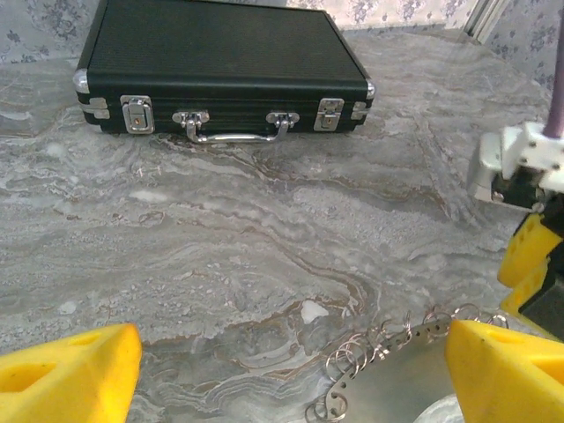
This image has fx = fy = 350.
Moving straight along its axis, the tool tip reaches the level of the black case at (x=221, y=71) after twelve inches.
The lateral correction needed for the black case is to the left.
